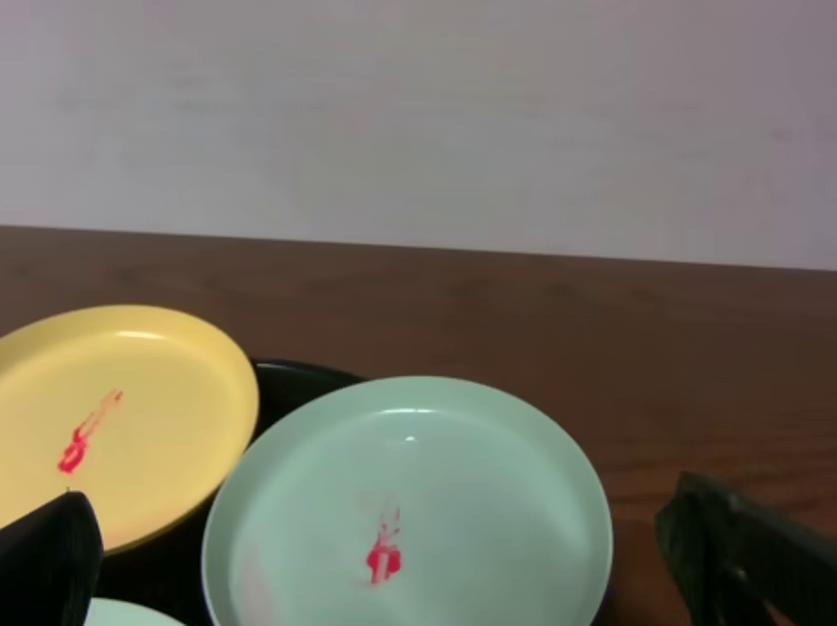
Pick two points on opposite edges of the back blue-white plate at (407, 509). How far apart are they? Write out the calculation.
Physical size ~ 18.5 cm
Edges: (211, 509), (609, 509)
Size in pixels = 609 - 211 = 398 px
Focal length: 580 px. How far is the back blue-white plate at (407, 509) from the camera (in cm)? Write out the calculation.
Distance = focal length * physical size / size in pixels = 580 * 18.5 / 398 = 27.0 cm
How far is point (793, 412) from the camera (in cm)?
38.2
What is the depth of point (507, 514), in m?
0.28
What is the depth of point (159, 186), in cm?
62.8
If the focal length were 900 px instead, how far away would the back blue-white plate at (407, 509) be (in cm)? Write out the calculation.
Distance = focal length * physical size / size in pixels = 900 * 18.5 / 398 = 41.8 cm
